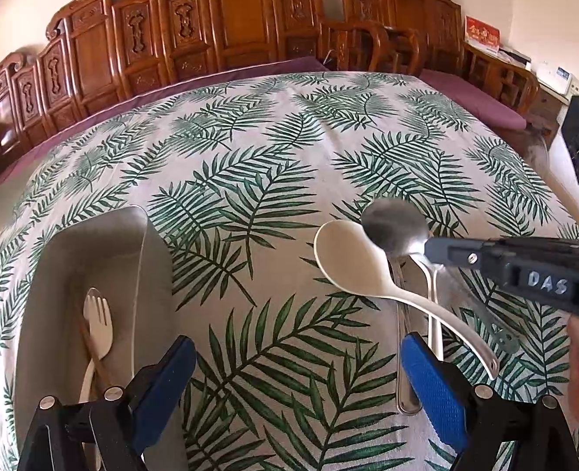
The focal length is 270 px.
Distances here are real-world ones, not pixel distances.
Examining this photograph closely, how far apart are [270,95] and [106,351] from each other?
0.456 metres

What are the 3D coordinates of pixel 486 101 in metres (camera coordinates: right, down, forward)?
(0.803, -0.589, 0.793)

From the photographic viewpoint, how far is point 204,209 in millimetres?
250

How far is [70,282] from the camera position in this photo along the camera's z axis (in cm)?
18.7

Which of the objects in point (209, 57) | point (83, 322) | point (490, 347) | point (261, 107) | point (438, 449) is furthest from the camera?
point (209, 57)

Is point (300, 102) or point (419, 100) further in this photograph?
point (419, 100)

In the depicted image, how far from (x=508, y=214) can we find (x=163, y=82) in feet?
4.182

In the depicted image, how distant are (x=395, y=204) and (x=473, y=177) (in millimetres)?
202

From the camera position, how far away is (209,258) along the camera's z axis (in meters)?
0.213

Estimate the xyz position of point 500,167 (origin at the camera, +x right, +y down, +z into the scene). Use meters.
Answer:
(0.308, -0.110, 0.300)

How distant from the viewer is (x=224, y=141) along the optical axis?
33.3cm

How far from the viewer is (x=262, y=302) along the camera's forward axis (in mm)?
186

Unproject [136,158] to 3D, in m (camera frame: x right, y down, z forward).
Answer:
(-0.219, -0.115, 0.331)

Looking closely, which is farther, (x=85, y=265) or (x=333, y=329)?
(x=85, y=265)

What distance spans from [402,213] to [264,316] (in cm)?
11.7

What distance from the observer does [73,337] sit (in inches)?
6.46

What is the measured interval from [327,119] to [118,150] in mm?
337

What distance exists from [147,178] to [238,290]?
205 millimetres

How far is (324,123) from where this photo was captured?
353mm

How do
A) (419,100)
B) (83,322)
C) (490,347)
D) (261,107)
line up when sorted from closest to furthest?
(490,347) → (83,322) → (261,107) → (419,100)

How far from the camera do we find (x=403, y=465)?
0.347ft

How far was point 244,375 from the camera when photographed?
152 millimetres

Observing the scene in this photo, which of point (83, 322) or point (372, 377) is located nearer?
point (372, 377)
